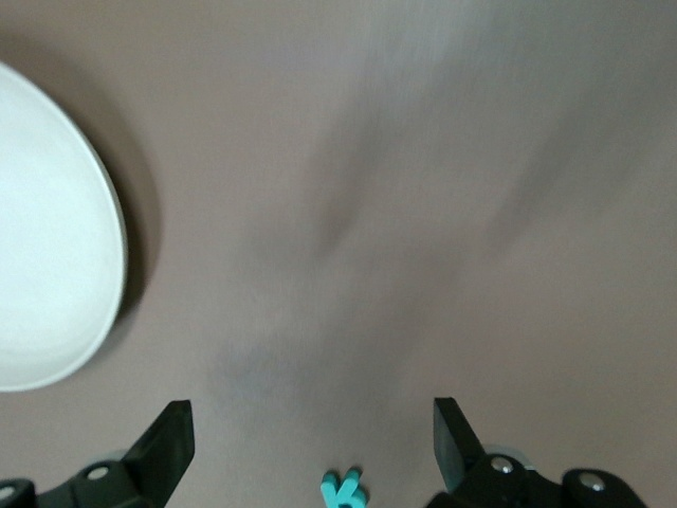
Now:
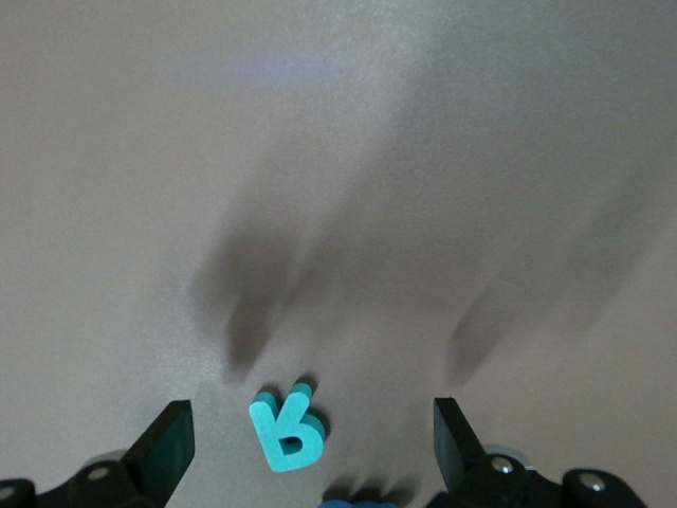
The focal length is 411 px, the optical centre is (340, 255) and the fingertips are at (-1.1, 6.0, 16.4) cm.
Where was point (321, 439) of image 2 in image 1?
[363, 506]
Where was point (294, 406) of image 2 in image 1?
[348, 487]
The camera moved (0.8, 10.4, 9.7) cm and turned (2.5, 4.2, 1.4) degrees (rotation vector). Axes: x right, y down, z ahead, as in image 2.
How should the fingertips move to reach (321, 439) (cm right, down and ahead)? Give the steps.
Same point in image 1: (363, 506)
Lens distortion: small
Without the rotation = (363, 506) rotated by (-2.5, -4.2, -1.4) degrees = (340, 530)
Disparity in y = 530 − 439 = 91 px
Pixels from centre = 530 − 255 = 275 px
Depth = (focal length × move down − pixels from centre × move ahead) ÷ disparity = (411 × 10.4 − 275 × 9.7) ÷ 91 = (4274.4 − 2667.5) ÷ 91 = 1606.9 ÷ 91 = 17.7 cm
Right of the camera = (x − centre x) × depth ÷ focal length = (321 − 340) × 17.7 ÷ 411 = -0.8 cm
Down from the camera = (y − centre y) × depth ÷ focal length = (439 − 255) × 17.7 ÷ 411 = 7.9 cm
From the fingertips = (right, down, depth) − fingertips = (-0.8, 7.9, 17.7) − (-1.1, 6.0, 16.4) = (0.3, 1.9, 1.3) cm
Between the fingers? no
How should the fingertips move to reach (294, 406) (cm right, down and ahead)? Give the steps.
Same point in image 1: (348, 487)
Lens distortion: small
Without the rotation = (348, 487) rotated by (-2.5, -4.2, -1.4) degrees = (324, 512)
Disparity in y = 512 − 406 = 106 px
Pixels from centre = 512 − 255 = 257 px
Depth = (focal length × move down − pixels from centre × move ahead) ÷ disparity = (411 × 10.4 − 257 × 9.7) ÷ 106 = (4274.4 − 2492.9) ÷ 106 = 1781.5 ÷ 106 = 16.8 cm
Right of the camera = (x − centre x) × depth ÷ focal length = (294 − 340) × 16.8 ÷ 411 = -1.9 cm
Down from the camera = (y − centre y) × depth ÷ focal length = (406 − 255) × 16.8 ÷ 411 = 6.2 cm
From the fingertips = (right, down, depth) − fingertips = (-1.9, 6.2, 16.8) − (-1.1, 6.0, 16.4) = (-0.8, 0.2, 0.4) cm
Between the fingers? yes
